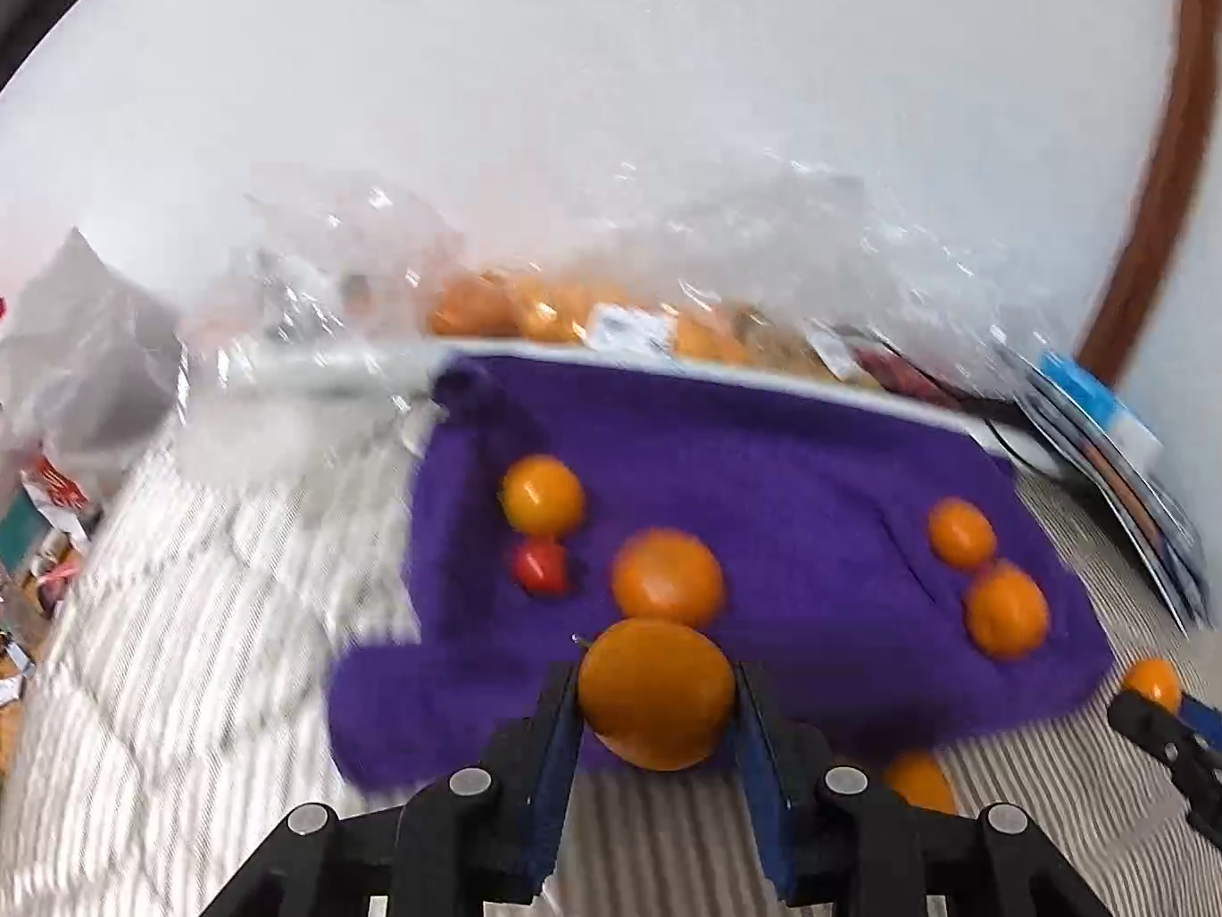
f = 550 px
Q: Let's figure out how wide the small red fruit at pixel [540, 566] is. Give it in metres. Tell me briefly.
A: Approximately 0.02 m.
Q: Which is nearer to us in this shot, the purple towel at pixel [754, 463] or the small red fruit at pixel [540, 566]? Tell me briefly.
A: That would be the small red fruit.
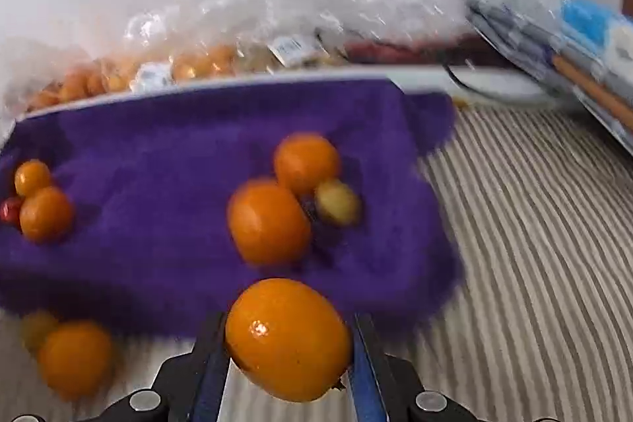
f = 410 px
Q: Which is nearer to us in this shot, the striped cover at pixel [577, 300] or the towel at pixel [175, 162]? Tell me briefly.
A: That would be the striped cover.
